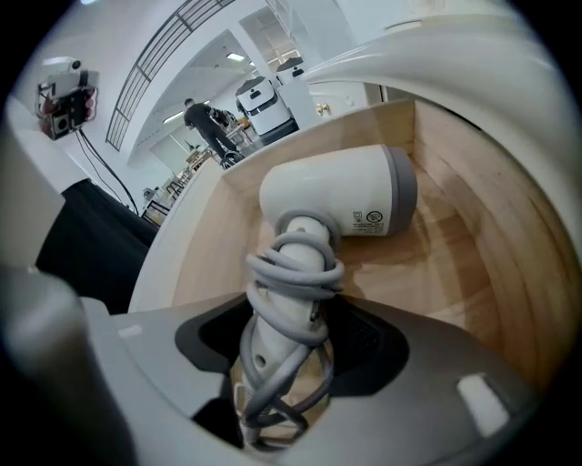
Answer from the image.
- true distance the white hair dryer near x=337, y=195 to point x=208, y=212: 6 inches.
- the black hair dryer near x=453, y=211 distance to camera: No black hair dryer in view.
